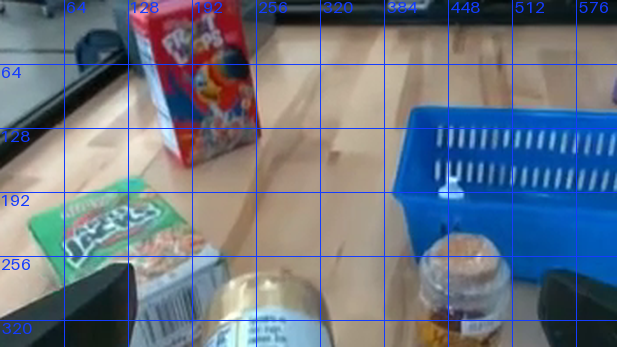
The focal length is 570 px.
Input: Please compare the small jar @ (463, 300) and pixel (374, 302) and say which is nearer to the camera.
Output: the small jar @ (463, 300)
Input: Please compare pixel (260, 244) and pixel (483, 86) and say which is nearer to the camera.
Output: pixel (260, 244)
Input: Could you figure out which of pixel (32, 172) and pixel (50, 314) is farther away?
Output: pixel (32, 172)
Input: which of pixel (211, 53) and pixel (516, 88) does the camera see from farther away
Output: pixel (516, 88)
